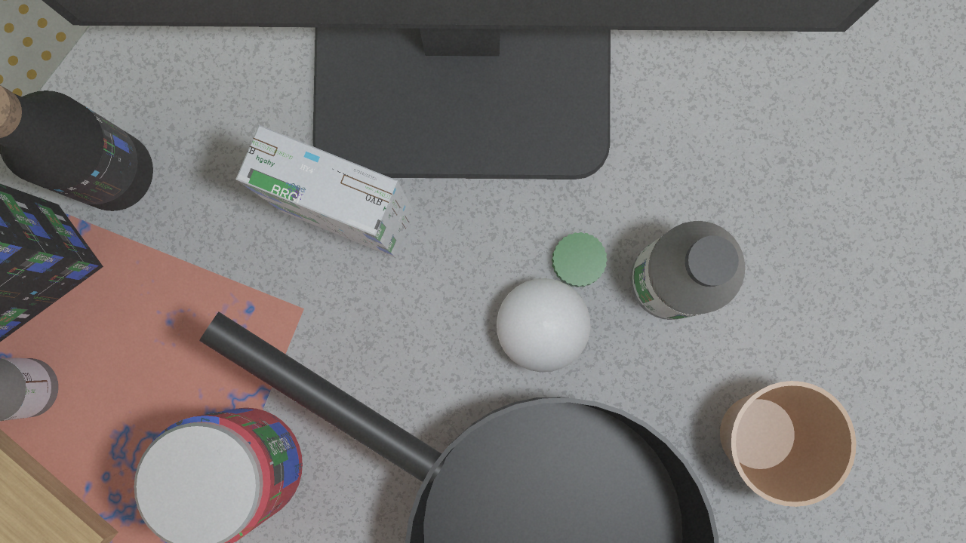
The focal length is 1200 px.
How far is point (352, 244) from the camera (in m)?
0.894
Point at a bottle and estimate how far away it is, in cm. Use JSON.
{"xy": [72, 150], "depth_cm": 74.7}
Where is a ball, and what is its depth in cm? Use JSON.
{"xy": [543, 325], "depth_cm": 82.2}
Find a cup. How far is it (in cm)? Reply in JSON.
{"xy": [790, 443], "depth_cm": 87.7}
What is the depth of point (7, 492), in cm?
84.8
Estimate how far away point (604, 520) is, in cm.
87.4
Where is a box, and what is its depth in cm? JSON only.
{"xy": [327, 191], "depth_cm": 73.1}
